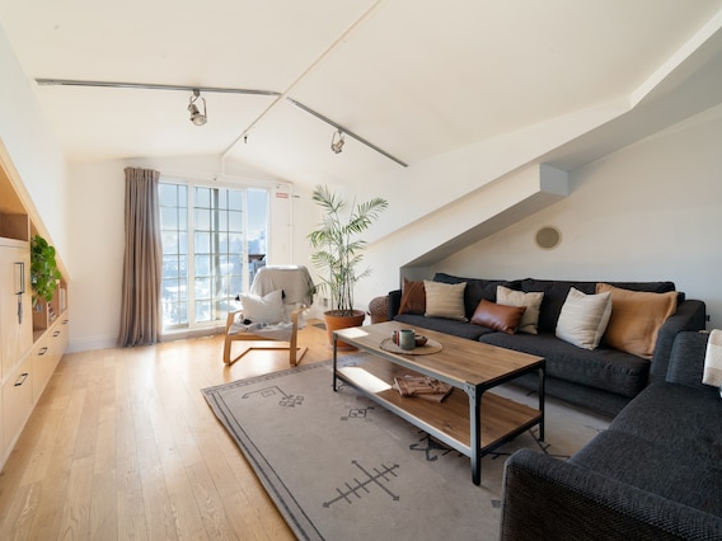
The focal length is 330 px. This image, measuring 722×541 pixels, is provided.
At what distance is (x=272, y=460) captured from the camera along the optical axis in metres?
1.69

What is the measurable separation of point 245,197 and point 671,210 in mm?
4582

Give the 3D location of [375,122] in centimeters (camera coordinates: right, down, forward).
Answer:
(12, -134, 298)

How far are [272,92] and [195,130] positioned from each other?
3.49 feet

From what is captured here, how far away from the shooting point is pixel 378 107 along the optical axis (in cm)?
274

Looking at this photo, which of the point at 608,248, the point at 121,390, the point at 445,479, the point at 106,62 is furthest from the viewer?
the point at 608,248

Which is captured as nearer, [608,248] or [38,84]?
[38,84]

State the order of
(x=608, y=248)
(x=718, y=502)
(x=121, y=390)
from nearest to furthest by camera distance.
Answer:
(x=718, y=502)
(x=121, y=390)
(x=608, y=248)

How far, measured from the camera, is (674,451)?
1.17m

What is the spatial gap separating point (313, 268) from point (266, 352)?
6.52 feet

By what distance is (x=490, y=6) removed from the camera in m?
1.72

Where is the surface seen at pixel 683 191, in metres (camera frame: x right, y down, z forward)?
(2.50, -0.62, 2.66)

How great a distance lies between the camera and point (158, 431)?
1959mm

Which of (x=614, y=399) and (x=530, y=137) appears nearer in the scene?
(x=614, y=399)

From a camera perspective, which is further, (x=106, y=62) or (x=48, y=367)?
(x=48, y=367)

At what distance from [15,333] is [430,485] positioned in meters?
2.38

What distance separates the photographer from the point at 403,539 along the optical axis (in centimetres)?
125

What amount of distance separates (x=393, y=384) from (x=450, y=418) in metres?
0.54

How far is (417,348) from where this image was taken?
217 centimetres

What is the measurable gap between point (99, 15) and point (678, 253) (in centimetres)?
409

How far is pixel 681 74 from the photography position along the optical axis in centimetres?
193

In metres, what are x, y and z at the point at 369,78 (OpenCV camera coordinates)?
(0.05, -1.40, 2.40)

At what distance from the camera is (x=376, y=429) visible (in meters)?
1.99
